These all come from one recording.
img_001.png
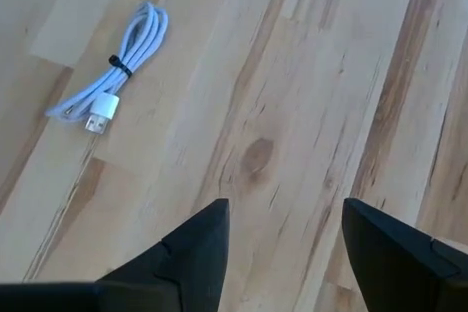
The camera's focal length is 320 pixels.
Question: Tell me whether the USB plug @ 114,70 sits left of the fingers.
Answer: Yes.

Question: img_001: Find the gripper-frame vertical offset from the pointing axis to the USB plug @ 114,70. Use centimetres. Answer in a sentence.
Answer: Seen from the wrist camera, the USB plug @ 114,70 sits off the gripper axis vertically, at 3.2cm up.

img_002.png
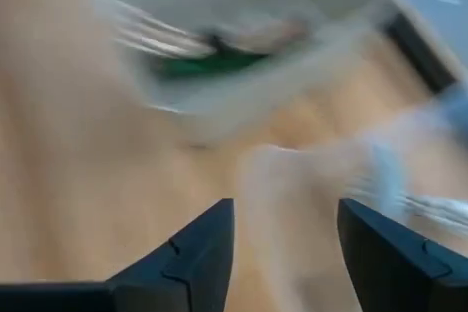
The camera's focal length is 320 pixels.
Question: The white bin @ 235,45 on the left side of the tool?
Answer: Yes.

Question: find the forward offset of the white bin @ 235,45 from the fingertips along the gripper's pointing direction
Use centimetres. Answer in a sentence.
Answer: For the fingertips to be even with the white bin @ 235,45, the arm must advance 20.0cm.

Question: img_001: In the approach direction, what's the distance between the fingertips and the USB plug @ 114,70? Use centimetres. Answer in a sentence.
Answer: Along the tool axis, the USB plug @ 114,70 sits beyond the tool tip by 13.9cm.

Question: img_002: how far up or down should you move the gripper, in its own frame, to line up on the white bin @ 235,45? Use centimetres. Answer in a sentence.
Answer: According to the wrist camera, the white bin @ 235,45 sits relative to the claw's center line at 4.7cm up.

